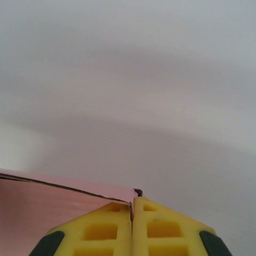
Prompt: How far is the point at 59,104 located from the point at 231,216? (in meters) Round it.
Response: Approx. 0.23 metres.

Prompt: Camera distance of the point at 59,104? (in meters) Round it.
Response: Approx. 0.27 metres.

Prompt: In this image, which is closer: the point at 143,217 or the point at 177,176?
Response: The point at 143,217.

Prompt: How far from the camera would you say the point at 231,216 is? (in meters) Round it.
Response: Approx. 0.18 metres.

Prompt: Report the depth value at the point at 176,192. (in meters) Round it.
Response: Approx. 0.20 metres.

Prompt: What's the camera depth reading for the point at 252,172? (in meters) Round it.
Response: Approx. 0.19 metres.

